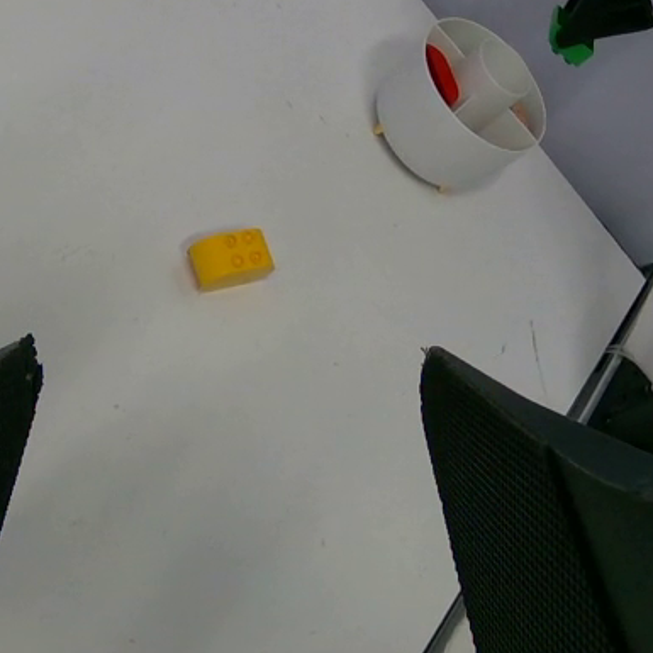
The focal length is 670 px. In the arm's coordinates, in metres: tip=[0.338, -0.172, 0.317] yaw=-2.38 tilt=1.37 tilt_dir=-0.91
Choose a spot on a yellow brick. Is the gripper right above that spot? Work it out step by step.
Yellow brick: pixel (231, 256)
Spot straight below the gripper: (26, 510)
Error right in the image ≈ 0.112 m
Error up in the image ≈ 0.179 m
Image right, in the arm's axes = (cos(yaw), sin(yaw)) = (cos(-2.38), sin(-2.38)) = (-0.724, -0.690)
Image up, in the arm's axes = (-sin(yaw), cos(yaw)) = (0.690, -0.724)
Move = error right × image right + error up × image up = 0.112 × (-0.724, -0.690) + 0.179 × (0.690, -0.724) = (0.042, -0.207) m
Target = tip + move = (0.338, -0.172) + (0.042, -0.207) = (0.380, -0.379) m
Distance to move = √(0.042² + (-0.207)²) = 0.211 m
Lined up (within 0.02 m)? 0.211 ≥ 0.02, so no
